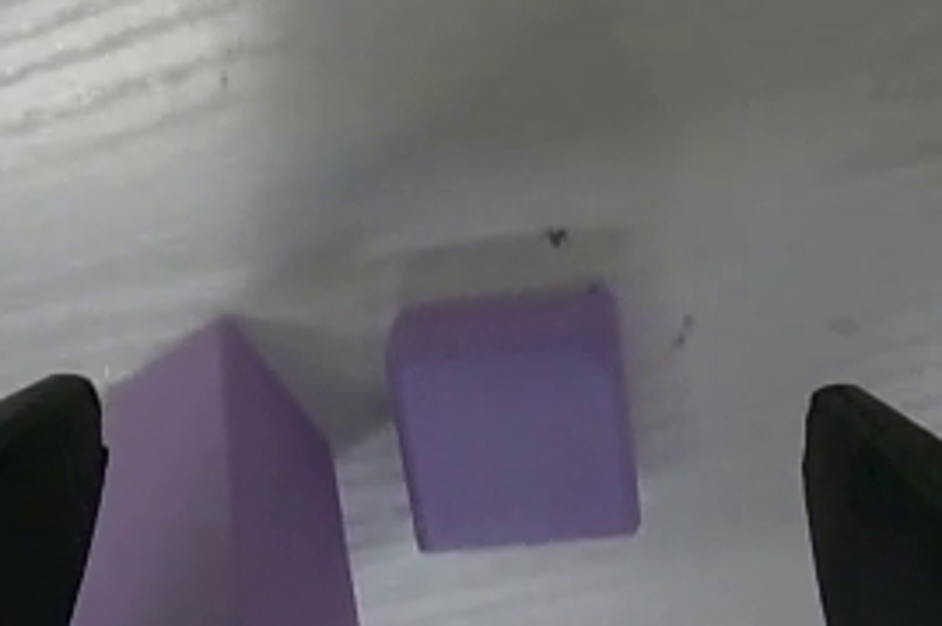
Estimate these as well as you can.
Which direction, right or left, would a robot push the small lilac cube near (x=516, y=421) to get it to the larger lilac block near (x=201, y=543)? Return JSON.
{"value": "left"}

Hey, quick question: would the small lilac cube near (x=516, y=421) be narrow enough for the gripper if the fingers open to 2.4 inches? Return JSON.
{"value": true}

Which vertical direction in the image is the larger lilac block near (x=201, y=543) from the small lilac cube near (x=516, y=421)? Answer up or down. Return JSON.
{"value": "down"}

